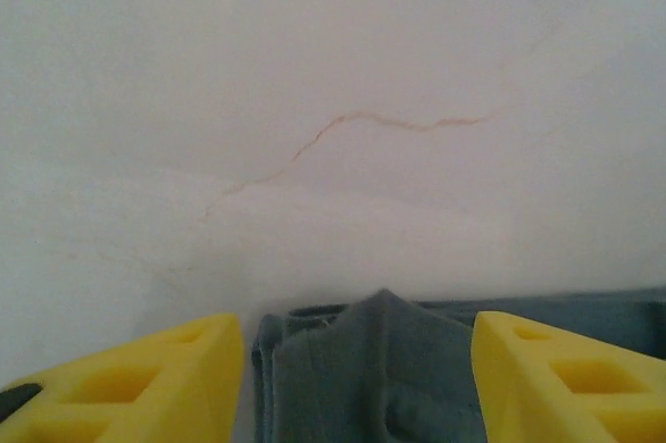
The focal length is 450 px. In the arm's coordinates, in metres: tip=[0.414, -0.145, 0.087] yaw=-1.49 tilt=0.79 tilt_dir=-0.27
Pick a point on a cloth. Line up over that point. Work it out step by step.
Cloth: at (374, 369)
Going straight down, the gripper lands at: (297, 322)
Offset right in the image ≈ 0.028 m
Offset up in the image ≈ -0.015 m
Image right, in the arm's axes = (cos(yaw), sin(yaw)) = (cos(-1.49), sin(-1.49)) = (0.081, -0.997)
Image up, in the arm's axes = (-sin(yaw), cos(yaw)) = (0.997, 0.081)
Move = offset right · image right + offset up · image up = 0.028 · (0.081, -0.997) + (-0.015) · (0.997, 0.081) = (-0.013, -0.029) m
New position = tip + move = (0.414, -0.145) + (-0.013, -0.029) = (0.401, -0.174) m
Distance to move = √((-0.013)² + (-0.029)²) = 0.032 m
Already lined up (within 0.02 m)? 0.032 ≥ 0.02, so no
